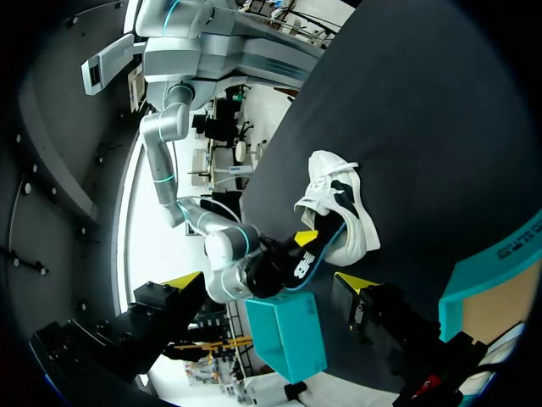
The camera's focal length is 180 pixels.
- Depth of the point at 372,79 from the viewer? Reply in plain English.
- I'd say 0.28 meters.
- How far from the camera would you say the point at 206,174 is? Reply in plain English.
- Roughly 3.49 meters.
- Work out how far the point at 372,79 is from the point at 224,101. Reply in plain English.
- 5.24 meters or so.
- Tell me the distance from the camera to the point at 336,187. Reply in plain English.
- That's 0.35 meters.
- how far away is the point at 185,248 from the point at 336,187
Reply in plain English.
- The distance is about 3.23 meters.
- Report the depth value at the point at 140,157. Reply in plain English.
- 3.27 meters or so.
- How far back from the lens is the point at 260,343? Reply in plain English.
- Somewhere near 0.68 meters.
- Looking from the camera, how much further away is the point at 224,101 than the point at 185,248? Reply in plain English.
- That's about 1.44 meters.
